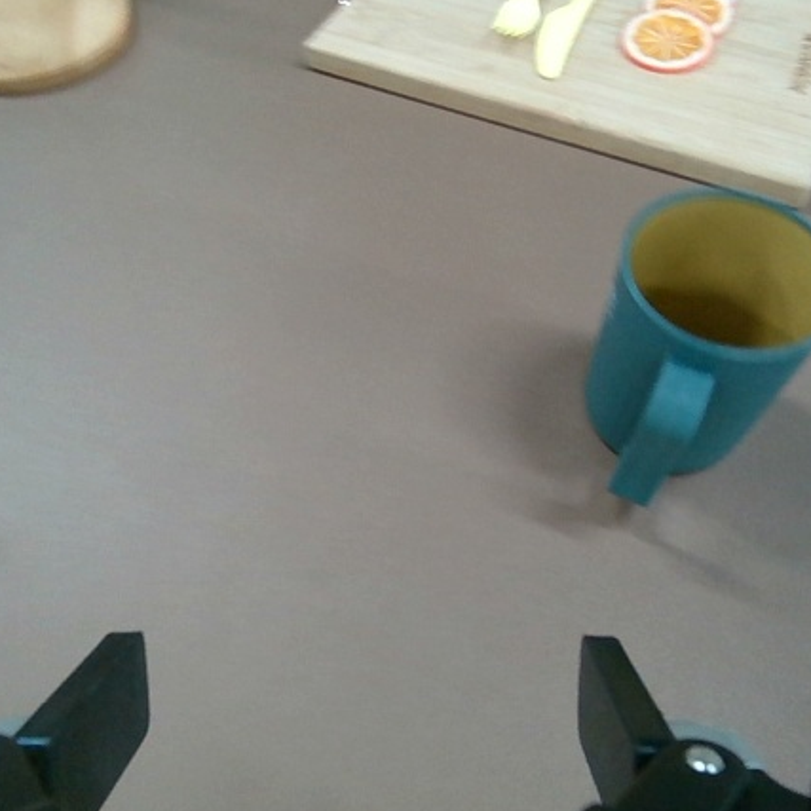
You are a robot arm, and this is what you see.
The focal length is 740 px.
### What's the straight-line gap from fingertip to the cup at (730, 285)? Answer in a sentence.
It measures 23.4cm.

### What's the straight-line gap from fingertip to the bamboo cutting board at (741, 120)? Answer in a sentence.
It measures 41.6cm.

